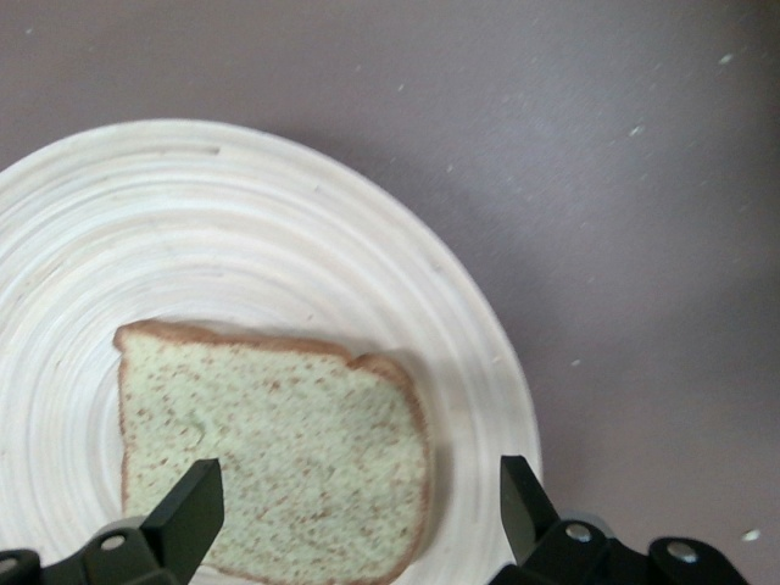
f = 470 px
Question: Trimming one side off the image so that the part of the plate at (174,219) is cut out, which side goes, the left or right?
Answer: left

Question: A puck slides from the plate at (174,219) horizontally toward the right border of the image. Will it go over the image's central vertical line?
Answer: yes

